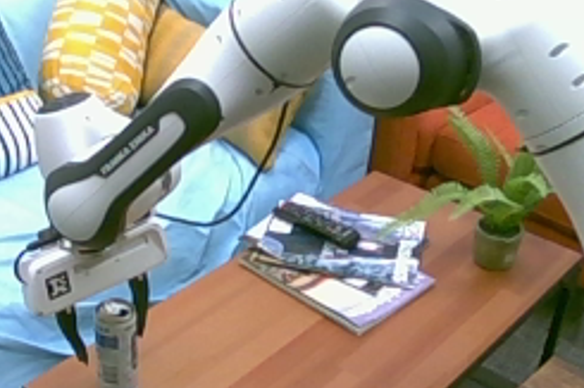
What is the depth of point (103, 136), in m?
1.076
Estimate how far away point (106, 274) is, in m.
1.206
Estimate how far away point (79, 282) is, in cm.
118.7
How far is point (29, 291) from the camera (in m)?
1.156
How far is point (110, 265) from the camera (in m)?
1.205
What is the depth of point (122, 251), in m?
1.210
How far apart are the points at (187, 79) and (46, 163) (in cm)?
26.7
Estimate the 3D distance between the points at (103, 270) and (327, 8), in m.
0.497
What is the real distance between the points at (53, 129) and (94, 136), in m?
0.046
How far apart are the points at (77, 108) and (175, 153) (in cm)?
20.0
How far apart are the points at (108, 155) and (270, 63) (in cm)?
19.4
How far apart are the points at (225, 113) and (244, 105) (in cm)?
2.0
